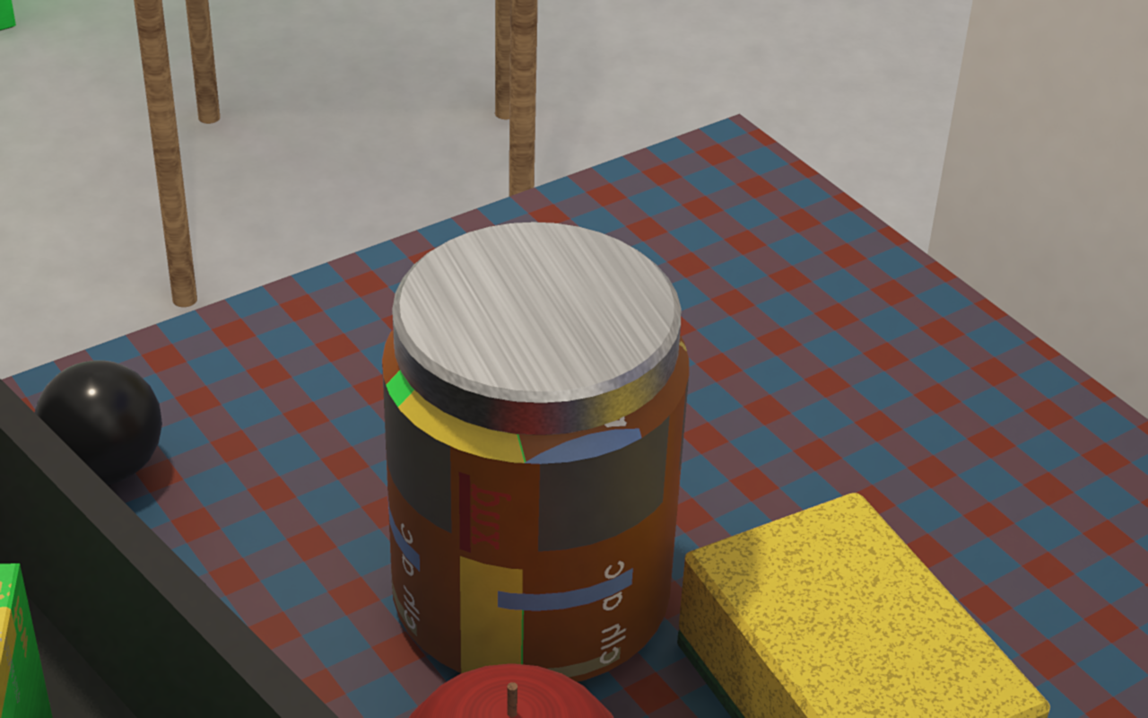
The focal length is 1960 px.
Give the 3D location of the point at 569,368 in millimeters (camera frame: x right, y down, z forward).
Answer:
(-1, 2, 506)

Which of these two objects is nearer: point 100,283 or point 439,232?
point 439,232

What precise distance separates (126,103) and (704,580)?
2.106 m

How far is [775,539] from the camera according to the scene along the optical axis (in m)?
0.566

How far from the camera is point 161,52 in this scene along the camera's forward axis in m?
2.002

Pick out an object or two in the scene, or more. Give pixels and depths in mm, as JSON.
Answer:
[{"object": "ball", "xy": [103, 416], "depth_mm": 606}]

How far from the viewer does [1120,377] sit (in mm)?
885

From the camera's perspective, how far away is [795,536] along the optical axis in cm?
56.7

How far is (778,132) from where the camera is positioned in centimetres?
252.2

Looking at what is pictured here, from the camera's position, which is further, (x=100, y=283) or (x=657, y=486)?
(x=100, y=283)

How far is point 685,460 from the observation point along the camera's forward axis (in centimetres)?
64.8

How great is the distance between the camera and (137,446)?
0.613m

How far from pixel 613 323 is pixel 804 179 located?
0.276 metres

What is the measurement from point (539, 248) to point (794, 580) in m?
0.118

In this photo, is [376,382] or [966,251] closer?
[376,382]

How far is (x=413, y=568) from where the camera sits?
556mm

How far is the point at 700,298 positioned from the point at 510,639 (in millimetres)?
204

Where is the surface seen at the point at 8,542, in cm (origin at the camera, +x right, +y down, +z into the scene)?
(-16.8, 5.4, 58.1)
